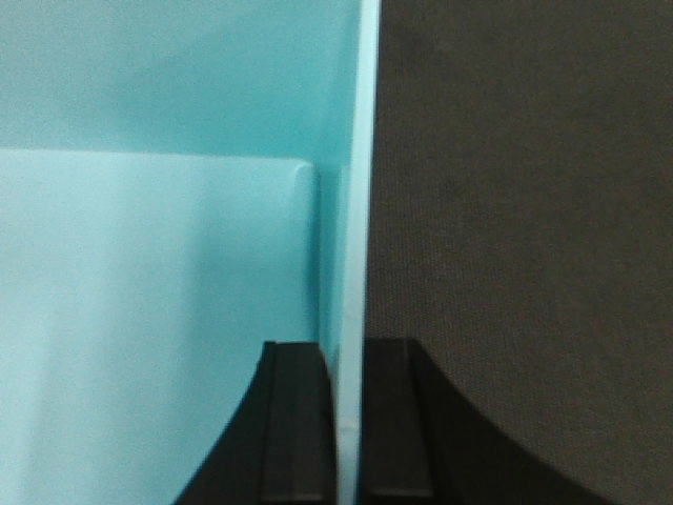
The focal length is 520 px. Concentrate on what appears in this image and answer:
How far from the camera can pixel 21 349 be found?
0.20 metres

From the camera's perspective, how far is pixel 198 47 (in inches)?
7.22

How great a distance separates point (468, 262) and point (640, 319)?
4.06 inches

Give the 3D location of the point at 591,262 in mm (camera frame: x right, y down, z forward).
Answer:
(155, 17, 319)

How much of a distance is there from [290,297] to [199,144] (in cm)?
7.5

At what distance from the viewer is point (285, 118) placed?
0.22 meters

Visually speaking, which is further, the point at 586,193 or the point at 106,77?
the point at 586,193

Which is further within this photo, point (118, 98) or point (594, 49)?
point (594, 49)

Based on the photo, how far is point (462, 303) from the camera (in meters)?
0.31

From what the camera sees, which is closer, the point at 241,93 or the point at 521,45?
the point at 241,93

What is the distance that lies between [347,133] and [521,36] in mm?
273

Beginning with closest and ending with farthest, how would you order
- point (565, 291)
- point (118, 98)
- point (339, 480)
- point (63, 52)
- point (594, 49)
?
point (339, 480), point (63, 52), point (118, 98), point (565, 291), point (594, 49)

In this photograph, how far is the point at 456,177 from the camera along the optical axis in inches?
13.39

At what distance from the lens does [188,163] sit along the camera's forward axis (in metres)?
0.22

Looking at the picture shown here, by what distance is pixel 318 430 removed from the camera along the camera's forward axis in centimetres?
8.7

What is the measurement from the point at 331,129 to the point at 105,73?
8.8cm

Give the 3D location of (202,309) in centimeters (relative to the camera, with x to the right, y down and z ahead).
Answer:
(-5.3, 2.9, 20.5)

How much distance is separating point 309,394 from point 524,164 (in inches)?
11.39

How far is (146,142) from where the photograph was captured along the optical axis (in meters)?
0.22

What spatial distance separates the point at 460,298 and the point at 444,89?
0.499 ft

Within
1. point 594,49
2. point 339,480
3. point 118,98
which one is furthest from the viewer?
point 594,49

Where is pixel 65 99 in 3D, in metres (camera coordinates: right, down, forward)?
(-0.109, -0.055, 0.210)

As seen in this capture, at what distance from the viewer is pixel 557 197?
0.34m
